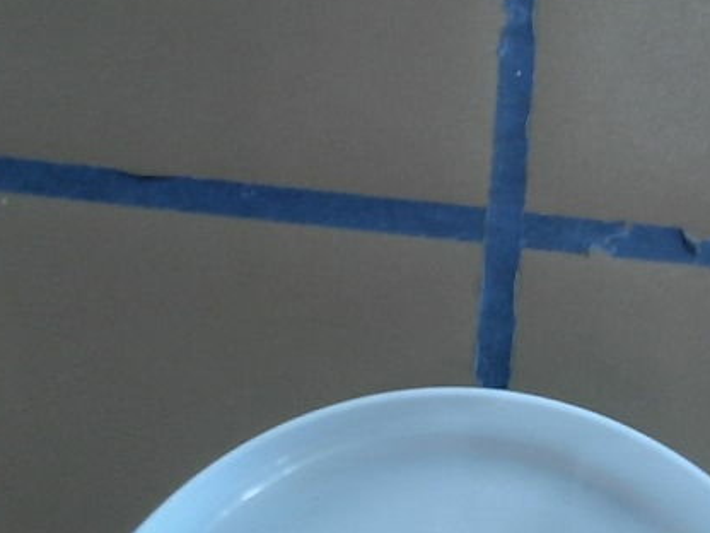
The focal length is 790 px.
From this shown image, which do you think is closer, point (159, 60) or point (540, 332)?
point (540, 332)

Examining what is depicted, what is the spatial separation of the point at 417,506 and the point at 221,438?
2.09 inches

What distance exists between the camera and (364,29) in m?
0.223

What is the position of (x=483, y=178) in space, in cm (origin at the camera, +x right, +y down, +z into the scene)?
(3.5, -2.4, 21.2)

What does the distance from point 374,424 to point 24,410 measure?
92 mm

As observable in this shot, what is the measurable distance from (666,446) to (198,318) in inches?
4.93

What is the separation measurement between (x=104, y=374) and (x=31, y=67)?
8.8 cm

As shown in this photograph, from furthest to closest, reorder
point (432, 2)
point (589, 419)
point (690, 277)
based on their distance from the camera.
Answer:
point (432, 2) > point (690, 277) > point (589, 419)

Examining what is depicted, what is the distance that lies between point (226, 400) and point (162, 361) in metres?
0.020

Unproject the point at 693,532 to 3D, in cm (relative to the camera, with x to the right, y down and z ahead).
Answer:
(8.0, 6.3, 17.9)

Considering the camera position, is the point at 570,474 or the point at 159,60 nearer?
the point at 570,474

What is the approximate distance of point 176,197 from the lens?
0.217m

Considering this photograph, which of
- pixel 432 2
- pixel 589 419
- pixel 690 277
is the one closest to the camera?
pixel 589 419

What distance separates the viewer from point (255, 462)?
18.4 cm

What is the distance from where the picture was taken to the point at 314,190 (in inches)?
8.44

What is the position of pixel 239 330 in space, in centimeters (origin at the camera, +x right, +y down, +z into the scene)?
(-3.0, 1.7, 20.8)

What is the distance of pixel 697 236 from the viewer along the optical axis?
0.205 m

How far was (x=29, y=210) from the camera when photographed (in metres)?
0.218

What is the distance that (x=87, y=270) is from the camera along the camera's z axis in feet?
0.703

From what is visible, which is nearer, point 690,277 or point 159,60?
point 690,277

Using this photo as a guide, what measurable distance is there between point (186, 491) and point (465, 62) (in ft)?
0.436

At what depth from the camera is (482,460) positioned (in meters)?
0.188

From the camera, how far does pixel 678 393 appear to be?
19.7cm
